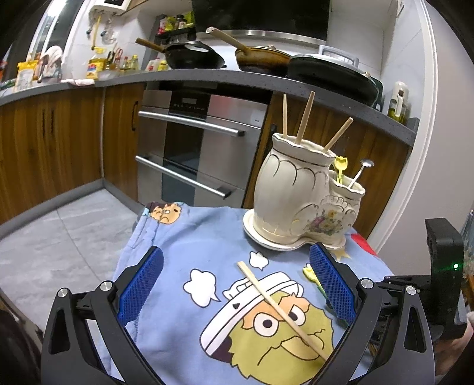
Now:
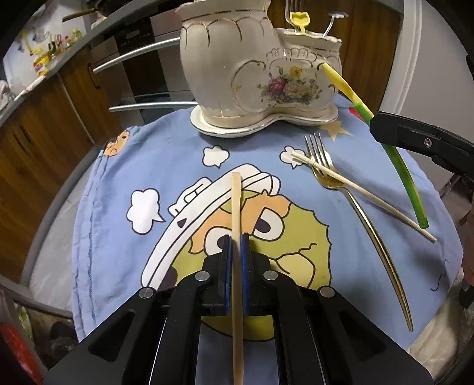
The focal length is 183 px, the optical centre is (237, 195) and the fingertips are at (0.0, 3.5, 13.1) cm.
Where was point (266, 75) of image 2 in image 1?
[315, 214]
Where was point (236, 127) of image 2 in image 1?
[279, 243]
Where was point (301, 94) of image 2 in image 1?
[329, 228]
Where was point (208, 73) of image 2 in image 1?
[283, 203]
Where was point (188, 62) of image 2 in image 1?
[269, 188]
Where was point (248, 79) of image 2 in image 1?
[305, 215]
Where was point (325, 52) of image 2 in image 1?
[353, 201]
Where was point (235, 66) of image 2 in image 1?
[302, 205]
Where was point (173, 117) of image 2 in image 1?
[222, 212]
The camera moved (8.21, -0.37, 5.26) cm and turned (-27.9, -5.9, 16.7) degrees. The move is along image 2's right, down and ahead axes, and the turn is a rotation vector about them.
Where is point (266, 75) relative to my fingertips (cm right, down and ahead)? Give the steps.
In image 1: (315, 214)
Lens distortion: noticeable, but triangulation still works here
Without the rotation = (315, 214) rotated by (27.9, 5.9, -16.7) degrees = (337, 89)
Shift in x = 337 − 266 = 71 px
Pixels from centre = 337 − 237 = 100 px
Depth = (focal length × move right − pixels from centre × move ahead) ÷ shift = (183 × 8.21 − 100 × 5.26) ÷ 71 = (1502.43 − 526) ÷ 71 = 976.43 ÷ 71 = 13.8 cm
Right of the camera ≈ 2.6 cm
Down from the camera ≈ -10.9 cm
From the fingertips = (right, down, depth) − fingertips = (2.6, -10.9, 13.8) − (0.0, 3.5, 13.1) = (2.6, -14.4, 0.7) cm
Would the fingertips close on that exact spot? no
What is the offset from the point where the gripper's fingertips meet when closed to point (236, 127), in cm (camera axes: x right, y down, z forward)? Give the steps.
In image 1: (279, 243)
Lens distortion: small
Without the rotation = (279, 243) rotated by (27.9, 5.9, -16.7) degrees = (299, 136)
Shift in x = 299 − 236 = 63 px
Pixels from centre = 299 − 237 = 62 px
Depth = (focal length × move right − pixels from centre × move ahead) ÷ shift = (183 × 8.21 − 62 × 5.26) ÷ 63 = (1502.43 − 326.12) ÷ 63 = 1176.31 ÷ 63 = 18.7 cm
Right of the camera ≈ -0.1 cm
Down from the camera ≈ -7.3 cm
From the fingertips = (right, down, depth) − fingertips = (-0.1, -7.3, 18.7) − (0.0, 3.5, 13.1) = (-0.1, -10.8, 5.6) cm
Would the fingertips close on that exact spot? no
